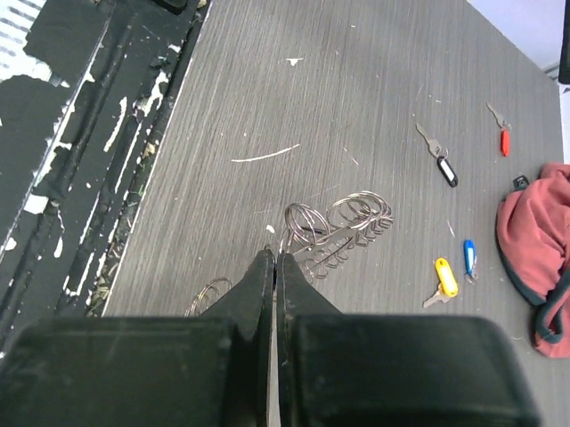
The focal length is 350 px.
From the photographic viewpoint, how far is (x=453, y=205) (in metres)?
0.472

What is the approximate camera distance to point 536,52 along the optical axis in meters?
0.730

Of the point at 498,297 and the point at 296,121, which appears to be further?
the point at 498,297

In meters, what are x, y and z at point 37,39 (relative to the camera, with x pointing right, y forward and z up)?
(-0.180, 0.256, 0.132)

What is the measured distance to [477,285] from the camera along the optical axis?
0.466m

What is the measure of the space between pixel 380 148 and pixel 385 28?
18.2 cm

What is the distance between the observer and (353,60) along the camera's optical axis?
1.402 feet

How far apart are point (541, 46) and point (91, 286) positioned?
2.999ft

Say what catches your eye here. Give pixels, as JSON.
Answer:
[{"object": "keyring", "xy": [343, 223]}]

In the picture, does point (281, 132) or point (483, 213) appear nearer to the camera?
point (281, 132)

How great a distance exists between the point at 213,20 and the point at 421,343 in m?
0.375

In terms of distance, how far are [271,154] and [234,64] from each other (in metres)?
0.095

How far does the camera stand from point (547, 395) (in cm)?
49.8

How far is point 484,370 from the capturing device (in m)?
0.032

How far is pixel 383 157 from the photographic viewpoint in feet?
1.379

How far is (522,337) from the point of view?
0.495 meters

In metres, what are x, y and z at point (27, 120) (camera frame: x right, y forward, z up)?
(-0.179, 0.244, 0.068)

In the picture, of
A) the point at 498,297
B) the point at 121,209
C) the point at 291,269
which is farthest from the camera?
the point at 498,297
